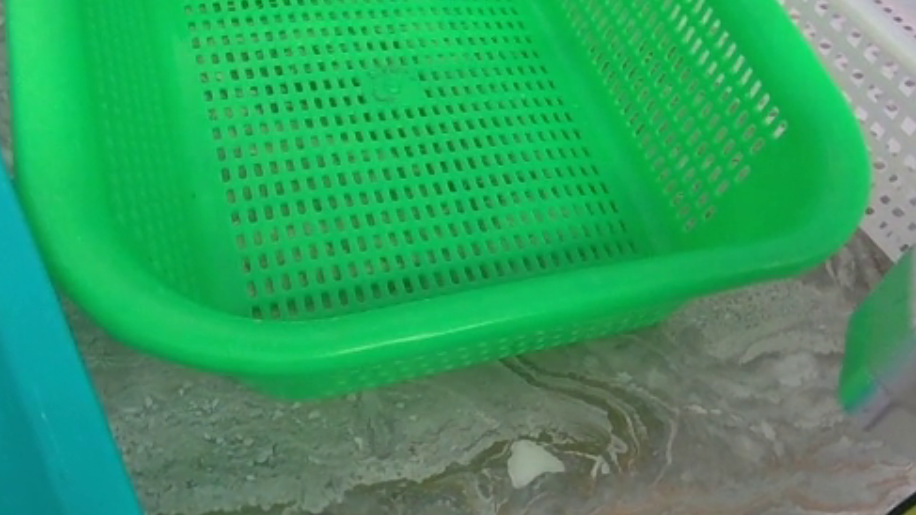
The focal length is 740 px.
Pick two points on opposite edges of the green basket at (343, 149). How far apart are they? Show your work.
Real span ≈ 25.8 cm
Edge pixels: (17, 151), (864, 151)
Span in pixels = 864 − 17 = 847 px
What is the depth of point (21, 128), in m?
0.19
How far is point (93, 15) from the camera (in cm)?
24.0
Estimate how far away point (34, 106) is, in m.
0.19
